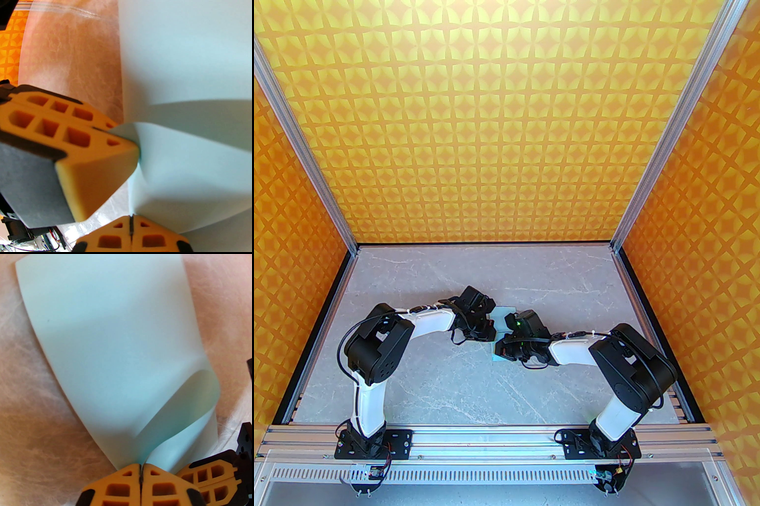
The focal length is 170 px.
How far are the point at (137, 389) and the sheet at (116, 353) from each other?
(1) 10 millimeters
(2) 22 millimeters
(2) 22 millimeters
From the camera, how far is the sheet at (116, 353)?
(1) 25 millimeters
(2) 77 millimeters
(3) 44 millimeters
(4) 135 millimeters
(2) 77 millimeters
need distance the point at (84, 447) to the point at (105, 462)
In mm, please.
17 millimeters
